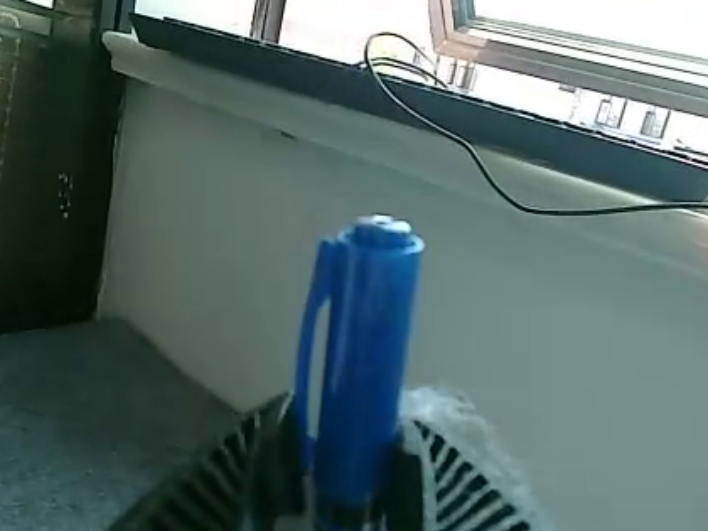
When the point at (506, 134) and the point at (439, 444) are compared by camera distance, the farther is the point at (506, 134).
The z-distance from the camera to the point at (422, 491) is 0.108 m.
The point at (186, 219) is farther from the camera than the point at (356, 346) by 0.546 m.
